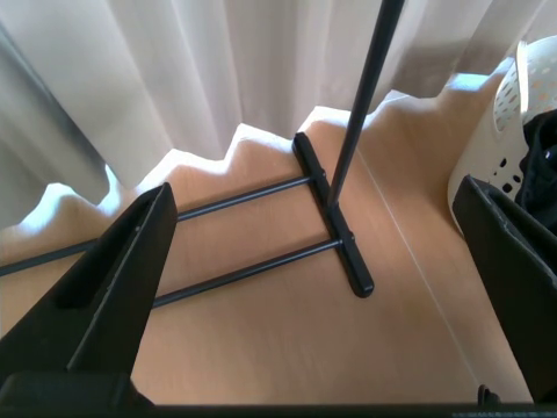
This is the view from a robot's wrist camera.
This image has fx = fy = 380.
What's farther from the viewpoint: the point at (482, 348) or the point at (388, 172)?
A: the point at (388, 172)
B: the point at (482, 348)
A
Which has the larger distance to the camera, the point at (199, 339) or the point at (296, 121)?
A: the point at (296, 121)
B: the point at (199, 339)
A
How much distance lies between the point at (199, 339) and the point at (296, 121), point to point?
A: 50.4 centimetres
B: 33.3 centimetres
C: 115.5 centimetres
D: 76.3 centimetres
A
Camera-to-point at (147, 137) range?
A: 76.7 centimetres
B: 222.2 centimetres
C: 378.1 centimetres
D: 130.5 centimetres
A
